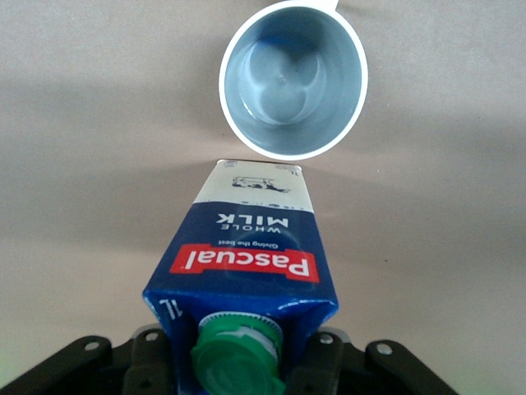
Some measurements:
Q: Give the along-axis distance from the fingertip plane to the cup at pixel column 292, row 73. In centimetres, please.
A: 11.0 cm
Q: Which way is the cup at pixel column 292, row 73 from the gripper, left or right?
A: right
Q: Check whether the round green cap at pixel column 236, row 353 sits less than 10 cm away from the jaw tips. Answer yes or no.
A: yes
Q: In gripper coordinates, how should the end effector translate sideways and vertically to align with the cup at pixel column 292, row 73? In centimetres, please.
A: right 3.3 cm and up 15.7 cm
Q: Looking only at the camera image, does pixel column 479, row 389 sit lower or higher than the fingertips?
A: lower
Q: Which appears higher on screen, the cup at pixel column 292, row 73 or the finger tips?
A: the cup at pixel column 292, row 73
